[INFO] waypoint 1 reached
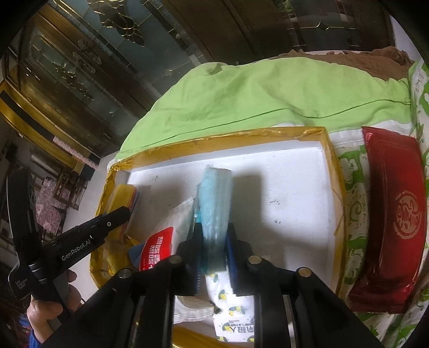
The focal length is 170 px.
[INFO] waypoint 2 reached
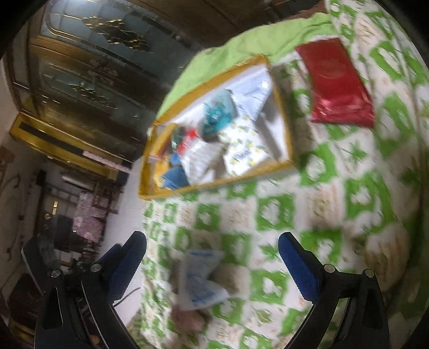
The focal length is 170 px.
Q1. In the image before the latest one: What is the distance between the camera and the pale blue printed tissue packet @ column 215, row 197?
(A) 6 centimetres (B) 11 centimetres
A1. (B)

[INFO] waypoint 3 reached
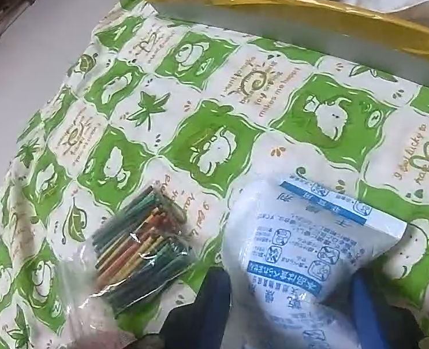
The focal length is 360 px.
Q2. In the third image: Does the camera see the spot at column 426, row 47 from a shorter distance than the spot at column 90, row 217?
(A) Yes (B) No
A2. (A)

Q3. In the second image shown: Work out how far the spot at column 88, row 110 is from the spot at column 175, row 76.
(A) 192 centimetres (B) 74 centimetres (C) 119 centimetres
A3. (C)

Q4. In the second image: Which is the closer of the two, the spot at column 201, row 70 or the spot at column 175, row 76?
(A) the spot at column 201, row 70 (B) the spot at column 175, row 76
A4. (A)

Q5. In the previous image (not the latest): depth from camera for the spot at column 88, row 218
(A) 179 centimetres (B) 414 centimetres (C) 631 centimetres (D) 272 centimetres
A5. (D)

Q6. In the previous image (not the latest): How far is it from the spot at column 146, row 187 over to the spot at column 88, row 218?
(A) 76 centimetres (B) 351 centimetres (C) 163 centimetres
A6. (B)

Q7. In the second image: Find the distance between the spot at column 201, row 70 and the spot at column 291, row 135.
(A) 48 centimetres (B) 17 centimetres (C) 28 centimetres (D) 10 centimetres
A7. (C)

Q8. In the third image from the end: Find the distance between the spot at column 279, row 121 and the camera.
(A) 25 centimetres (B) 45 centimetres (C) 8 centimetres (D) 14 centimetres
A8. (D)

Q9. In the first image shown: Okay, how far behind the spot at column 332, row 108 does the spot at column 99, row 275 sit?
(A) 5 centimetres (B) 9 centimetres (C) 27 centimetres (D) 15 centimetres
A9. (A)

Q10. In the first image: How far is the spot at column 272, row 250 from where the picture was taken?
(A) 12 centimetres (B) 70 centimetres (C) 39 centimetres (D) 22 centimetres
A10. (A)

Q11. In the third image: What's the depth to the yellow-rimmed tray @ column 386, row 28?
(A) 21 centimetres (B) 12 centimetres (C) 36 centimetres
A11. (B)

